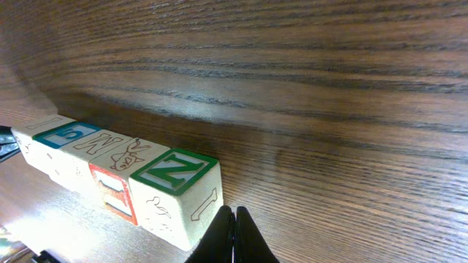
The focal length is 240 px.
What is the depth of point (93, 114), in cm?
15.6
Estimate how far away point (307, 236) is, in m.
0.103
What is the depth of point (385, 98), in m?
0.068
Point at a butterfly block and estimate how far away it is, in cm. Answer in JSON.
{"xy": [176, 188], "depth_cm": 9.5}
